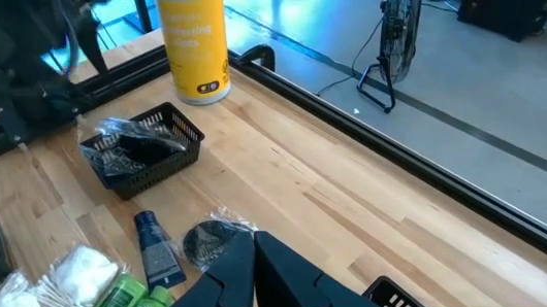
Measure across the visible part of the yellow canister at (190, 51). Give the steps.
Physical span ≈ 9.9 cm
Edge pixels: (167, 53), (226, 48)
Span in pixels = √((226 − 167)² + (53 − 48)²) = 59 px
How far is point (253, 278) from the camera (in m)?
0.077
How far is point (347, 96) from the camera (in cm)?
201.2
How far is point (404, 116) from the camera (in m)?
1.845
